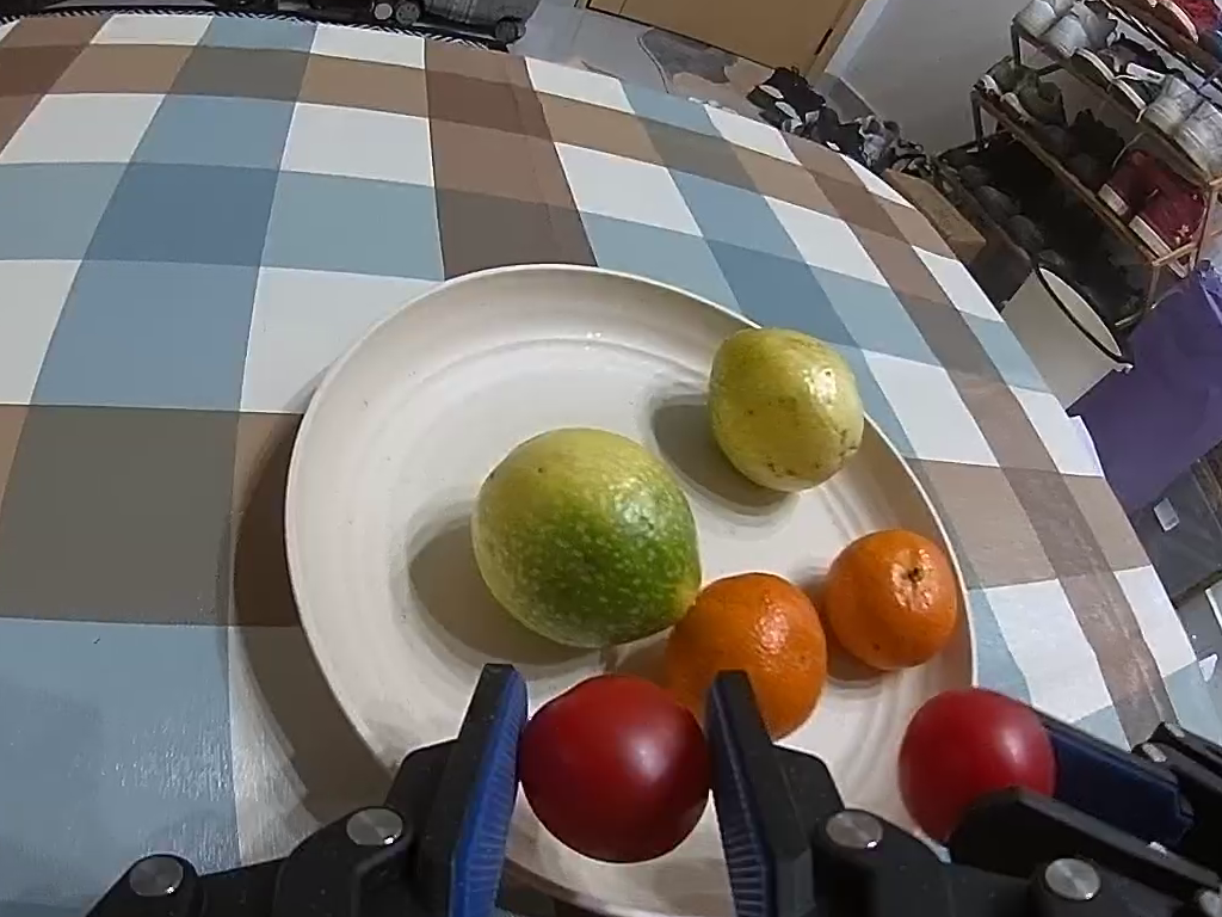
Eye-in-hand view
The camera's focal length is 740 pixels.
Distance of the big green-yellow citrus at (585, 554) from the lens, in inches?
5.8 in

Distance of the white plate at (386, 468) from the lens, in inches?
7.2 in

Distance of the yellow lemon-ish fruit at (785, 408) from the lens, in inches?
8.1 in

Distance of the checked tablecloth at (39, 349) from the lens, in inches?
6.5 in

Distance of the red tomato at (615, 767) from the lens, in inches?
4.3 in

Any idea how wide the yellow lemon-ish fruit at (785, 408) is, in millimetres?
49 mm

